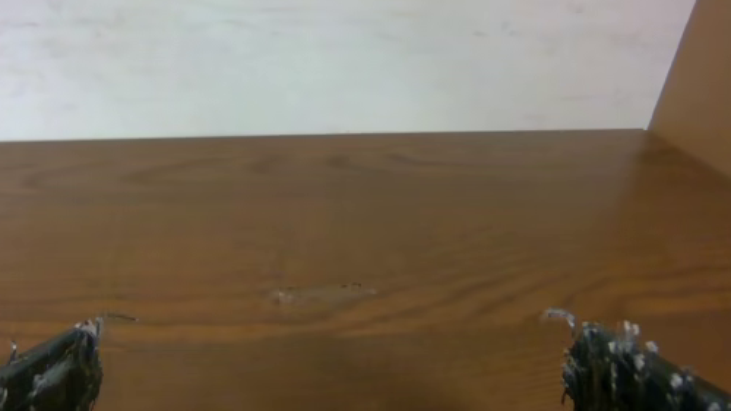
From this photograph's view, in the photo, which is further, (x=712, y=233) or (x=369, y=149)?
(x=369, y=149)

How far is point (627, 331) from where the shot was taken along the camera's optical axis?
0.361 m

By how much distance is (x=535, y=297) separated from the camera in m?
0.384

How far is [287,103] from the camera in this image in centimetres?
60.3

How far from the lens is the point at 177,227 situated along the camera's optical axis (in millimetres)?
427

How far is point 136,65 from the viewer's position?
0.541 m

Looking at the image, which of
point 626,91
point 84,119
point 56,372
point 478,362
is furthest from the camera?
point 626,91

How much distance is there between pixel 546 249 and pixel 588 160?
0.779 feet

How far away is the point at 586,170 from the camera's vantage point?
599 millimetres

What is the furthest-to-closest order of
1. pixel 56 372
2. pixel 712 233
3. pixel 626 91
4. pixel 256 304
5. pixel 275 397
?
pixel 626 91, pixel 712 233, pixel 256 304, pixel 275 397, pixel 56 372

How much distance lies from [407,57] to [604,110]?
30.8cm

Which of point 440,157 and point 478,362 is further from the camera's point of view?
point 440,157

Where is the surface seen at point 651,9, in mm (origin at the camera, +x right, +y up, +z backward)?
(365, 252, -641)

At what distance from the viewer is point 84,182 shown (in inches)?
19.09

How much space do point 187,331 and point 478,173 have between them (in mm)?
377

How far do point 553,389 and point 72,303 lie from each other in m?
0.339

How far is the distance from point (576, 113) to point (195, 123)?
0.528 m

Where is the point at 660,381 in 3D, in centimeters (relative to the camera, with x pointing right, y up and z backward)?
(4.7, -2.8, -8.1)

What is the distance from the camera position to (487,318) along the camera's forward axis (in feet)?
1.178

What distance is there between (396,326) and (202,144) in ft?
1.219

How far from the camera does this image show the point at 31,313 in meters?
0.321

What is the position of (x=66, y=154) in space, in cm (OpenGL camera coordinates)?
(-35.8, 6.1, -53.4)
